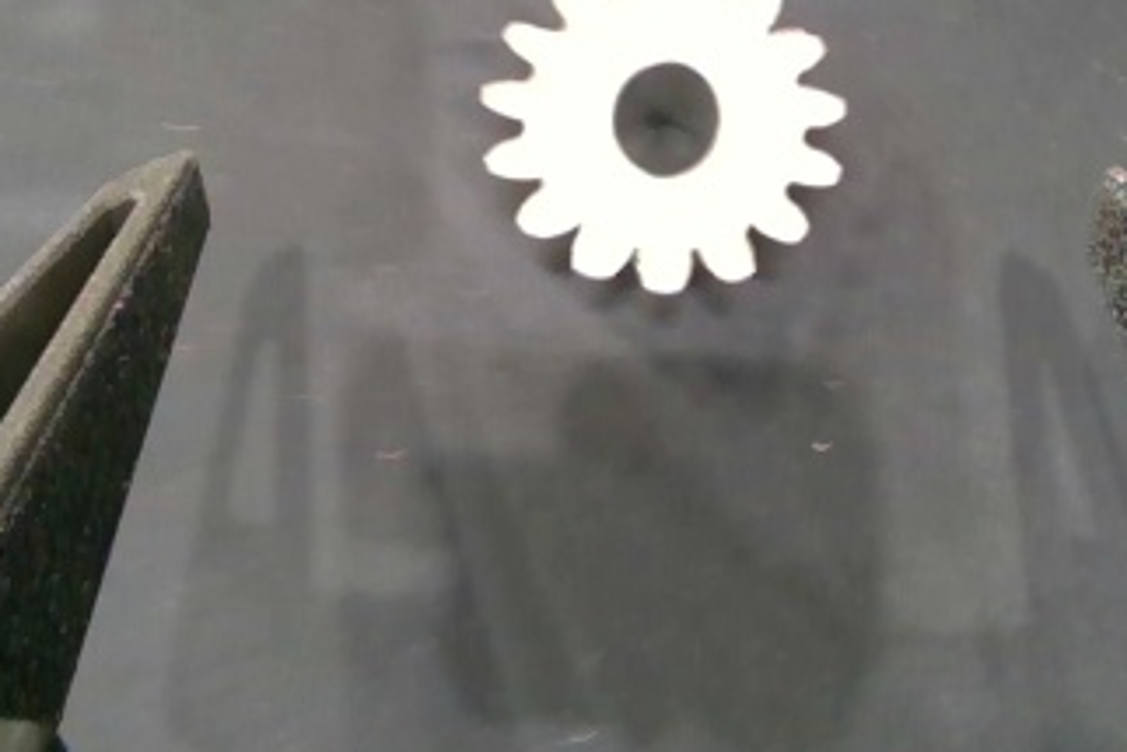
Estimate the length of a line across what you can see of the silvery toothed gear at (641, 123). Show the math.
Physical size ≈ 3.6 cm
Opposite edges: (507, 117), (808, 132)
Size in the image = √((808 − 507)² + (132 − 117)²) = 301 px
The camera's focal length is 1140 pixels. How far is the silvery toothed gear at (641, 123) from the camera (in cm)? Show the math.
Distance from the camera = focal length × physical size / size in the image = 1140 × 3.6 / 301 = 13.6 cm
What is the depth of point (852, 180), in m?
0.161
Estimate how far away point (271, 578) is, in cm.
15.2
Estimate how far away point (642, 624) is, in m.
0.151
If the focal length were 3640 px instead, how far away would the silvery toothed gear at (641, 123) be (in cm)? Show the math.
Distance from the camera = focal length × physical size / size in the image = 3640 × 3.6 / 301 = 43.5 cm
